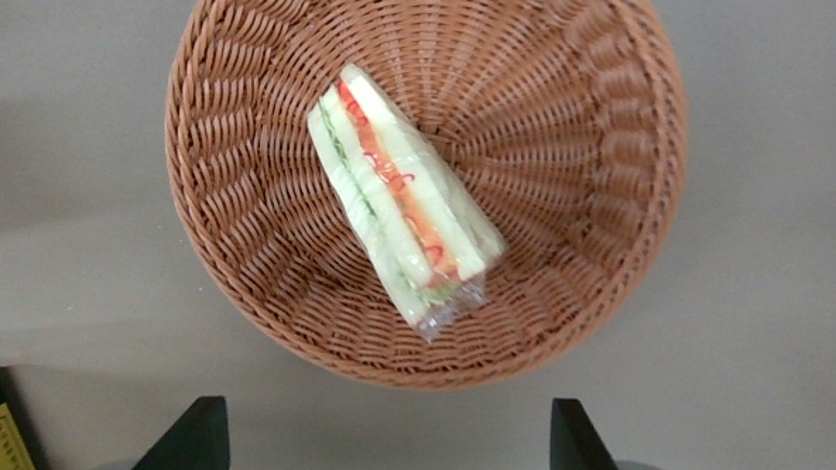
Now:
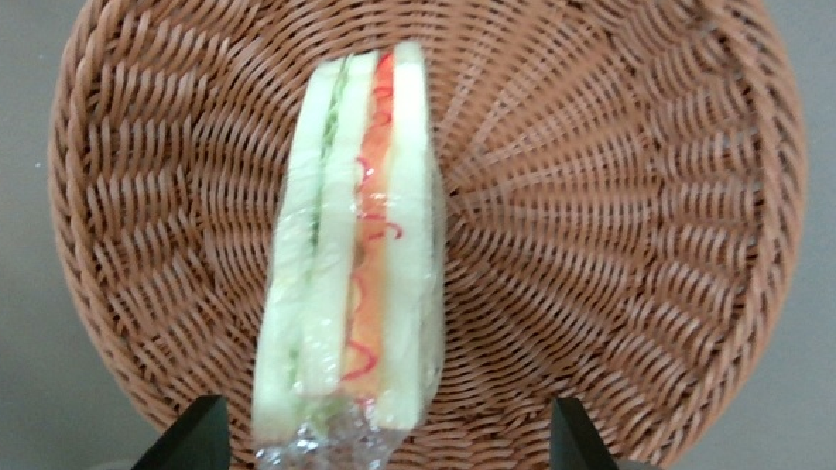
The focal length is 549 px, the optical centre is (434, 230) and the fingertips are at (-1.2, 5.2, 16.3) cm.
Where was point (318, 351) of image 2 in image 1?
[411, 262]
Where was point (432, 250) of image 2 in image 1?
[437, 173]
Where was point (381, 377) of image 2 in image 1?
[450, 253]
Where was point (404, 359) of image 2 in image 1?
[455, 237]
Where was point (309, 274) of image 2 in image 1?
[381, 230]
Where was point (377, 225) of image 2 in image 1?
[398, 180]
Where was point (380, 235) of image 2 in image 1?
[403, 184]
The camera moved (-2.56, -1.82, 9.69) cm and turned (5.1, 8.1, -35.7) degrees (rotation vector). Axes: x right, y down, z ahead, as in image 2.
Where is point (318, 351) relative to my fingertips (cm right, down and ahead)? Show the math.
Match in image 1: (411, 262)
Lens distortion: small
Corrected for the turn = (411, 262) rotated by (-5.1, -8.1, 35.7) degrees = (307, 265)
Parallax in y = 265 - 351 = -86 px
Pixels from centre = 265 - 230 = 35 px
Depth = (focal length · move down - pixels from centre · move ahead) / parallax = (549 · (-1.82) - 35 · 9.69) / (-86) = (-999.18 - 339.15) / (-86) = -1338.33 / (-86) = 15.6 cm
Right of the camera = (x - centre x) · depth / focal length = (318 - 434) · 15.6 / 549 = -3.3 cm
Down from the camera = (y - centre y) · depth / focal length = (351 - 230) · 15.6 / 549 = 3.4 cm
Offset = (right, down, depth) - fingertips = (-3.3, 3.4, 15.6) - (-1.2, 5.2, 16.3) = (-2.1, -1.8, -0.7) cm
If I closed now, would that point be between the fingertips? no
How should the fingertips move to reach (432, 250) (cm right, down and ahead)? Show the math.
Match in image 1: (437, 173)
Lens distortion: small
Corrected for the turn = (437, 173) rotated by (-5.1, -8.1, 35.7) degrees = (382, 208)
Parallax in x = 382 - 432 = -50 px
Pixels from centre = 382 - 434 = -52 px
Depth = (focal length · move right - pixels from centre · move ahead) / parallax = (549 · (-2.56) - (-52) · 9.69) / (-50) = (-1405.44 - (-503.88)) / (-50) = -901.56 / (-50) = 18.0 cm
Right of the camera = (x - centre x) · depth / focal length = (432 - 434) · 18.0 / 549 = -0.1 cm
Down from the camera = (y - centre y) · depth / focal length = (250 - 230) · 18.0 / 549 = 0.7 cm
Offset = (right, down, depth) - fingertips = (-0.1, 0.7, 18.0) - (-1.2, 5.2, 16.3) = (1.1, -4.5, 1.7) cm
If I closed now, would that point be between the fingertips? no
